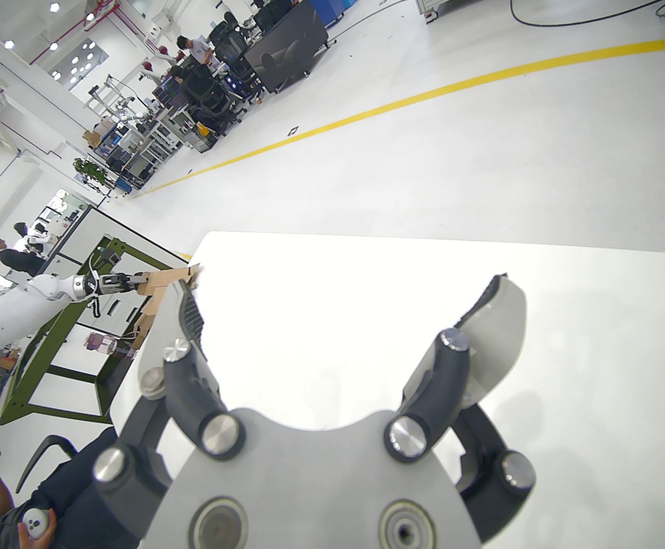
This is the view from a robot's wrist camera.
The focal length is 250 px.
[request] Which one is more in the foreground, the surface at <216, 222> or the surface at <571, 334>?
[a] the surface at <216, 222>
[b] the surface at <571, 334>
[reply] b
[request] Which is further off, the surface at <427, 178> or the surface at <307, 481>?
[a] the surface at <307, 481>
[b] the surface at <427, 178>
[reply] b
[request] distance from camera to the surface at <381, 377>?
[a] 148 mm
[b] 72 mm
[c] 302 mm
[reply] c
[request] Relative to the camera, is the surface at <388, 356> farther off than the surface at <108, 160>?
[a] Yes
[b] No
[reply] b
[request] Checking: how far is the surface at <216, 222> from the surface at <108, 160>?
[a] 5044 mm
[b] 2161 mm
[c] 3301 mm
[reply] c
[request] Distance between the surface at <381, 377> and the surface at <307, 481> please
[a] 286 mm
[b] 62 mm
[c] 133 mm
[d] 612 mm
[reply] a
